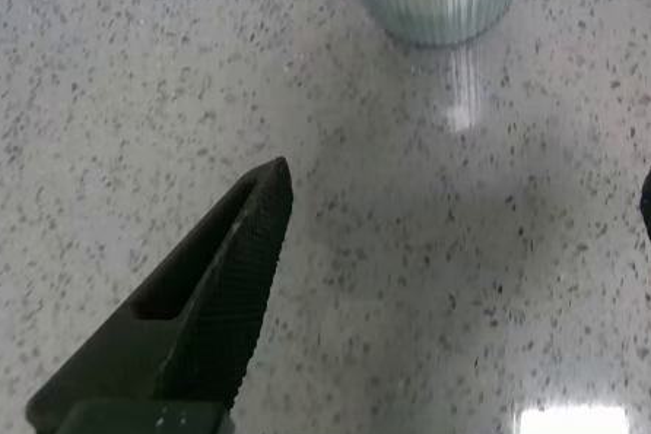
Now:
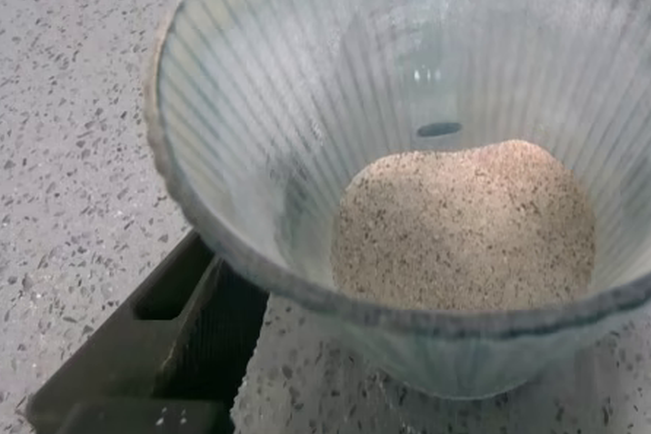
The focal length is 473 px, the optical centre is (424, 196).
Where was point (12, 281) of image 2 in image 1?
[118, 15]
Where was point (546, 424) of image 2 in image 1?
[499, 57]
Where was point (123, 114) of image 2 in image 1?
out of view
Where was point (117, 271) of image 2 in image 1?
out of view
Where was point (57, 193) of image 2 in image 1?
out of view
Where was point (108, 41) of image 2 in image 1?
out of view
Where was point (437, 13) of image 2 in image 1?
out of view
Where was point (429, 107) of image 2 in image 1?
out of view
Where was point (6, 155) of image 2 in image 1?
out of view
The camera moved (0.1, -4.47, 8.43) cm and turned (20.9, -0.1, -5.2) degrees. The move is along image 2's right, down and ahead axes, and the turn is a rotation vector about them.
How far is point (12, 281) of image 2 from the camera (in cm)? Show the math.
Match in image 1: (118, 15)
Lens distortion: small
Without the rotation = (118, 15) rotated by (-20.9, 0.1, 5.2) degrees = (151, 171)
Disparity in x = 151 − 12 = 139 px
Pixels from centre = 151 − 424 = -273 px
Depth = (focal length × move right − pixels from centre × move ahead) ÷ disparity = (473 × 0.1 − (-273) × 8.43) ÷ 139 = (47.3 − (-2301.39)) ÷ 139 = 2348.69 ÷ 139 = 16.9 cm
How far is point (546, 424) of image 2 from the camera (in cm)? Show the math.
Match in image 1: (499, 57)
Lens distortion: small
Without the rotation = (499, 57) rotated by (-20.9, 0.1, 5.2) degrees = (501, 240)
Disparity in y = 240 − 424 = -184 px
Pixels from centre = 240 − 196 = 44 px
Depth = (focal length × move down − pixels from centre × move ahead) ÷ disparity = (473 × (-4.47) − 44 × 8.43) ÷ (-184) = (-2114.31 − 370.92) ÷ (-184) = -2485.23 ÷ (-184) = 13.5 cm
